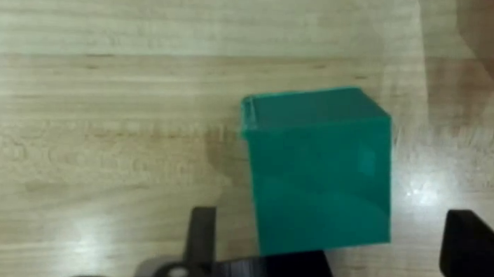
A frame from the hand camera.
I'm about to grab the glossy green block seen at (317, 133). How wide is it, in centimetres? 4.3
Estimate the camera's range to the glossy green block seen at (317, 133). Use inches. 6.1
